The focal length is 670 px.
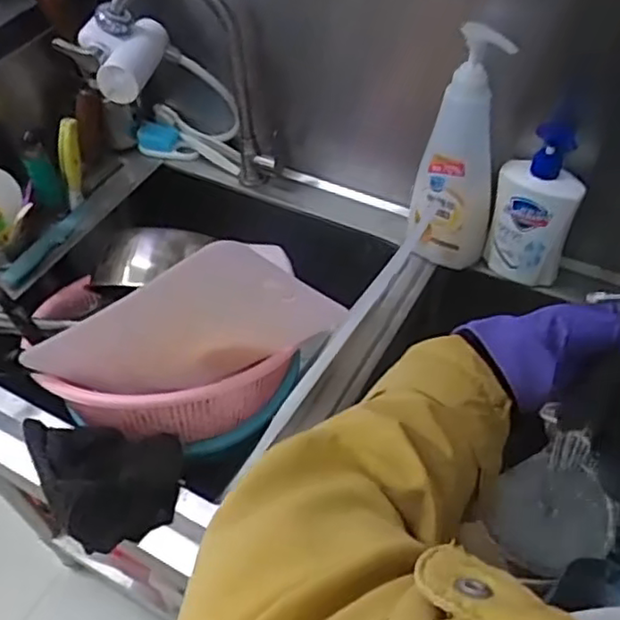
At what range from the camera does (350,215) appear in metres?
0.936

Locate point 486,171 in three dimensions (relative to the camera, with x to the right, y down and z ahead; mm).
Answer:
(199, -155, 754)

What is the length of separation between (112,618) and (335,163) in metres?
1.023

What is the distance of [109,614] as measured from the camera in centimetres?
136.8

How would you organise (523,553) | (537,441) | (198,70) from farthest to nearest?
(198,70) > (523,553) > (537,441)

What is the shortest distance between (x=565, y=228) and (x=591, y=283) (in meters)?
0.113

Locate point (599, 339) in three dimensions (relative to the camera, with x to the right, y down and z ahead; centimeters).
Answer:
(21.5, 2.2, 49.8)

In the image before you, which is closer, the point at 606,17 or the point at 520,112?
the point at 606,17

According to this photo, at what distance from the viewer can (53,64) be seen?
0.960 m

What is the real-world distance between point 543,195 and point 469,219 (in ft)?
0.296

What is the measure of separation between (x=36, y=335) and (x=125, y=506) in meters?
0.243

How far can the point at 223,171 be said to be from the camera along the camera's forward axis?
101.3 cm

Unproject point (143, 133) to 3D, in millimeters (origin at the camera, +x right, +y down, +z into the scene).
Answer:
(-254, -270, 1023)

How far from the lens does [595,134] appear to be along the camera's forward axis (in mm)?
705

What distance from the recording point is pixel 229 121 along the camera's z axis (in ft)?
3.322

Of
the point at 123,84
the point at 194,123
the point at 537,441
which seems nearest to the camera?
the point at 537,441

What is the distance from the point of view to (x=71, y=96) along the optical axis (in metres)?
1.027

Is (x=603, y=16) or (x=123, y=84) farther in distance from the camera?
(x=123, y=84)

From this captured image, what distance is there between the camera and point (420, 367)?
1.385ft

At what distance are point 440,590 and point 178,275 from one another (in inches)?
18.40

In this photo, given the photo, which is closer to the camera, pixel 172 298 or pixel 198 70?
pixel 172 298

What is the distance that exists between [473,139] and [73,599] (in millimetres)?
1186

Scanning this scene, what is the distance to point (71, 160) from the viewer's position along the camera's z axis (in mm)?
943
